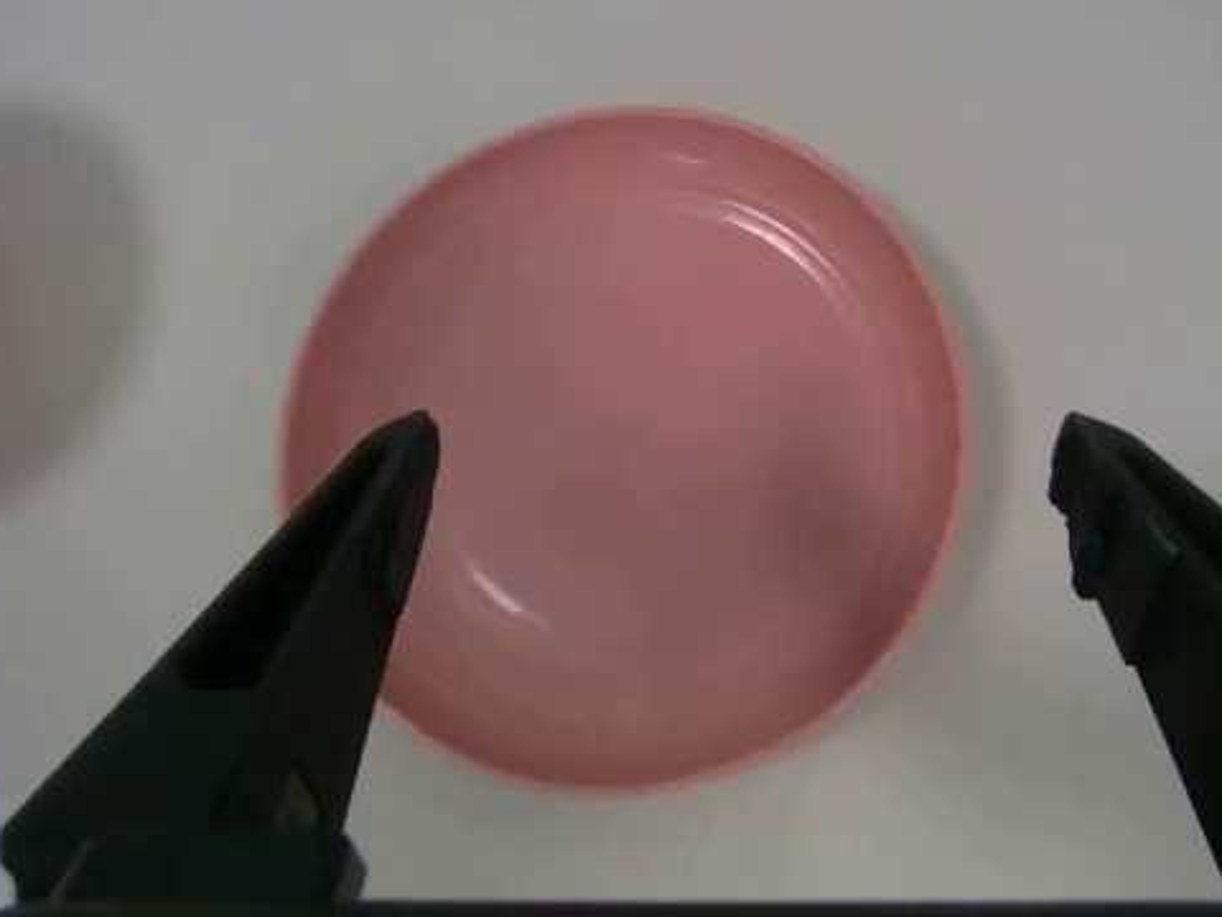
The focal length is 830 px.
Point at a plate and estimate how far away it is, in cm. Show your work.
Pixel: (622, 447)
Edges: (475, 151), (789, 739)
Apparent size = √((789 - 475)² + (739 - 151)²) = 667 px
Real size ≈ 17.2 cm
Distance from the camera = focal length × real size / apparent size = 830 × 17.2 / 667 = 21.4 cm
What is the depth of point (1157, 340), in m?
0.204
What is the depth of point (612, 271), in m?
0.225
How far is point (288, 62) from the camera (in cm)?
26.2
